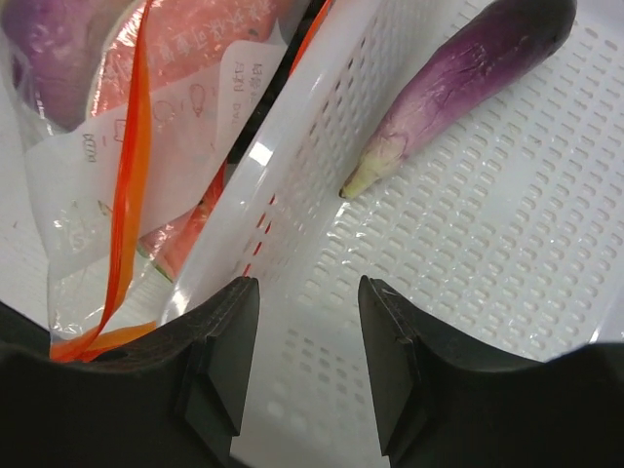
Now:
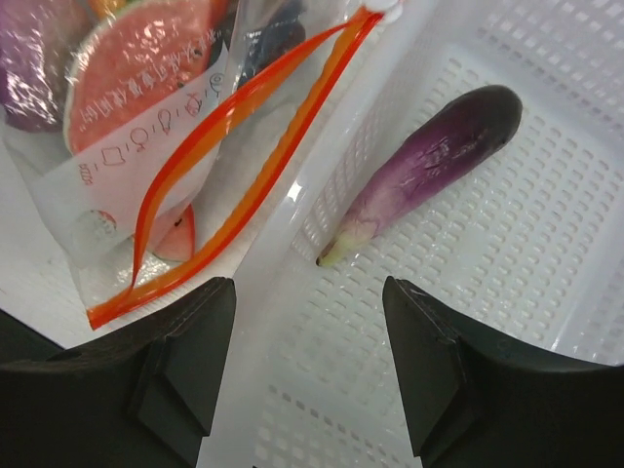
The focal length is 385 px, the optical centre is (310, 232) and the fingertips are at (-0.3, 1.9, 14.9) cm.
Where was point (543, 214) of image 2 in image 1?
[598, 140]
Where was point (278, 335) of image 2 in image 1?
[298, 278]
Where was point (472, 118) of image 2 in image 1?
[514, 18]
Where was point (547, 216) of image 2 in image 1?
[603, 142]
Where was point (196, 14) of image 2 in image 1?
out of view
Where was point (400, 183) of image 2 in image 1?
[429, 91]
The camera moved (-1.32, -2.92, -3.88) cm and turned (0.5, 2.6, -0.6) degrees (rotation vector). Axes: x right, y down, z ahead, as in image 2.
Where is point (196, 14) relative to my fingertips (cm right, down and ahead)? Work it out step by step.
Match in image 1: out of view, so can't triangulate
Estimated depth ≈ 19.8 cm
Right of the camera ≈ -5.9 cm
Down from the camera ≈ -11.4 cm
Offset = (right, down, depth) - fingertips = (-5.9, -11.4, 19.8) - (-0.3, 1.9, 14.9) = (-5.6, -13.3, 4.9) cm
Between the fingers? no
